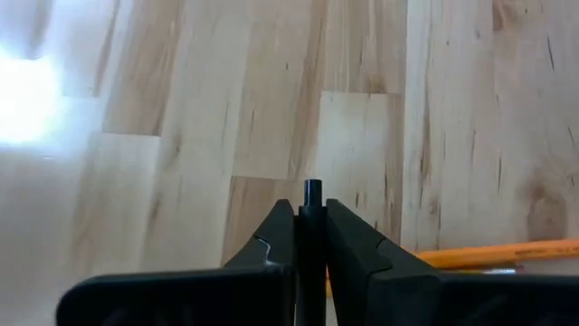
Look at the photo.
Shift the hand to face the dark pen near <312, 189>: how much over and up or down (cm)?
The move is 0.3 cm to the left and 1.3 cm up.
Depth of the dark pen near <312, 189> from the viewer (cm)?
It's about 10.0 cm away.
